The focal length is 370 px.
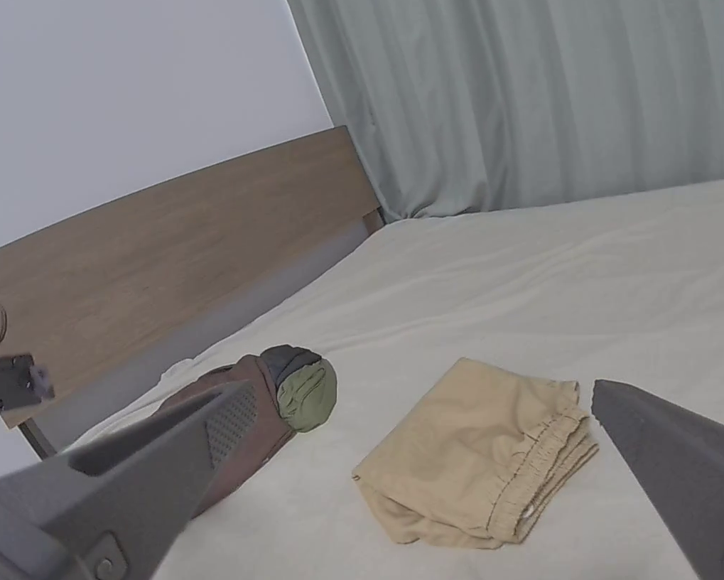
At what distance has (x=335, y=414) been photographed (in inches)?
25.24

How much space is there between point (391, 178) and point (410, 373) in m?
1.059

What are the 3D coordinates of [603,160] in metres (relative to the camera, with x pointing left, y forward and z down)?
(-0.753, 0.945, -0.377)

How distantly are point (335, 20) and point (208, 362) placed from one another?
1.328m

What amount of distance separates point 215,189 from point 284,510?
955mm

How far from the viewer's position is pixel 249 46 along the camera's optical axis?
4.058 ft

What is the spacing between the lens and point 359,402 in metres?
0.646

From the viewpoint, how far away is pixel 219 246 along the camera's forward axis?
1143mm

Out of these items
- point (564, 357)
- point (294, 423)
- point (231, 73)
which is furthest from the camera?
point (231, 73)

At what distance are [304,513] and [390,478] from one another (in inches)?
5.78

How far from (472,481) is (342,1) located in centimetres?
153.6

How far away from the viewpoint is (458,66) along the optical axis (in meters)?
1.049

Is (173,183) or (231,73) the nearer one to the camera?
(173,183)

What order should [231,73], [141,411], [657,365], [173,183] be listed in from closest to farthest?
[657,365], [141,411], [173,183], [231,73]

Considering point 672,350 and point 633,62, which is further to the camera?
point 633,62

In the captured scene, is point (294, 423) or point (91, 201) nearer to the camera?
point (294, 423)

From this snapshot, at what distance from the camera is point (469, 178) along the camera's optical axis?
4.153ft

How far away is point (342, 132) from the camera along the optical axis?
4.842 ft

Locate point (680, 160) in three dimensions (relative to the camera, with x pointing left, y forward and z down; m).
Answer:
(-0.935, 0.789, -0.336)

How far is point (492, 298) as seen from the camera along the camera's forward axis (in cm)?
75.4

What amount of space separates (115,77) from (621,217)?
1557mm

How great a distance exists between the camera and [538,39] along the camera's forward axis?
2.817 ft

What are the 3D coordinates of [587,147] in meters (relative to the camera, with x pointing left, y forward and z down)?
(-0.704, 0.951, -0.422)
